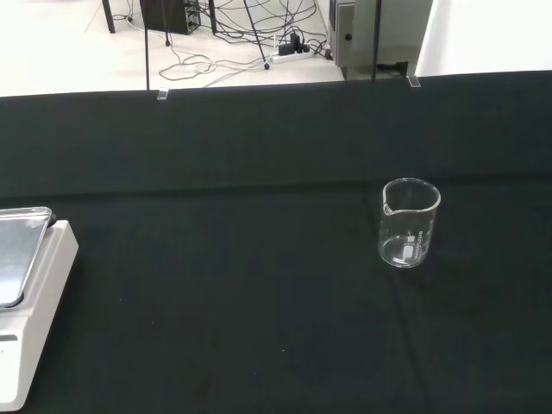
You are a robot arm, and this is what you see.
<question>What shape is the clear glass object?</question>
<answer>It is a cylinder, open at the top with a small pouring lip.</answer>
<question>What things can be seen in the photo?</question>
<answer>A glass beaker, part of a white scale, a black-covered table, and cables on the floor in the background are in view.</answer>
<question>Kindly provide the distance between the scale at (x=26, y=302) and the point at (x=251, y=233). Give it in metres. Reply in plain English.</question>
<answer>That's roughly 0.290 m.</answer>
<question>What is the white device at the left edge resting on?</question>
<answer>It is resting on the black surface.</answer>
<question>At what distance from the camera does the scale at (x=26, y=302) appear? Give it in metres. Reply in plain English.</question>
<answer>Somewhere near 0.578 m.</answer>
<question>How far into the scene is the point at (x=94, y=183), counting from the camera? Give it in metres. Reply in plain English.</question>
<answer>I'd say 0.824 m.</answer>
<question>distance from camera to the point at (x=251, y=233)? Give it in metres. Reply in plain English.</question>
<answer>The depth is 0.733 m.</answer>
